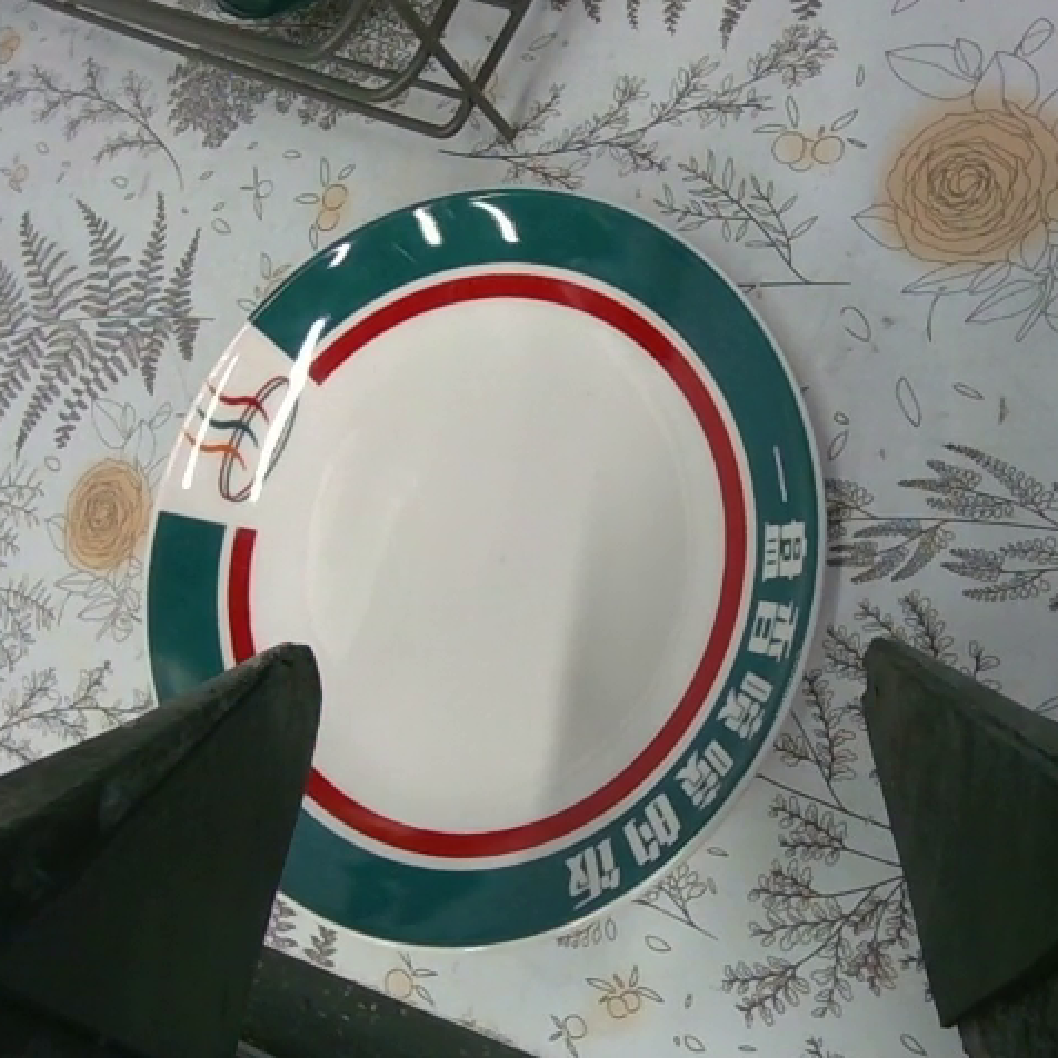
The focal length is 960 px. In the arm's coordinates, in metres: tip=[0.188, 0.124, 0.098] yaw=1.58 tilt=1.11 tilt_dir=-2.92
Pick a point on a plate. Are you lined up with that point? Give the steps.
Plate: pixel (490, 494)
Where the gripper would land if lowered vertically: (727, 683)
Offset right in the image ≈ -0.071 m
Offset up in the image ≈ 0.055 m
Image right, in the arm's axes = (cos(yaw), sin(yaw)) = (cos(1.58), sin(1.58)) = (-0.009, 1.000)
Image up, in the arm's axes = (-sin(yaw), cos(yaw)) = (-1.000, -0.009)
Move = offset right × image right + offset up × image up = -0.071 × (-0.009, 1.000) + 0.055 × (-1.000, -0.009) = (-0.054, -0.071) m
New position = tip + move = (0.188, 0.124) + (-0.054, -0.071) = (0.134, 0.053) m
Distance to move = √((-0.054)² + (-0.071)²) = 0.089 m
Lined up (within 0.02 m)? 0.089 ≥ 0.02, so no
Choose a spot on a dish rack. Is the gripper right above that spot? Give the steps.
Dish rack: pixel (358, 54)
Where the gripper would land if lowered vertically: (727, 683)
Offset right in the image ≈ -0.124 m
Offset up in the image ≈ 0.211 m
Image right, in the arm's axes = (cos(yaw), sin(yaw)) = (cos(1.58), sin(1.58)) = (-0.009, 1.000)
Image up, in the arm's axes = (-sin(yaw), cos(yaw)) = (-1.000, -0.009)
Move = offset right × image right + offset up × image up = -0.124 × (-0.009, 1.000) + 0.211 × (-1.000, -0.009) = (-0.210, -0.126) m
New position = tip + move = (0.188, 0.124) + (-0.210, -0.126) = (-0.022, -0.002) m
Distance to move = √((-0.210)² + (-0.126)²) = 0.245 m
Lined up (within 0.02 m)? 0.245 ≥ 0.02, so no
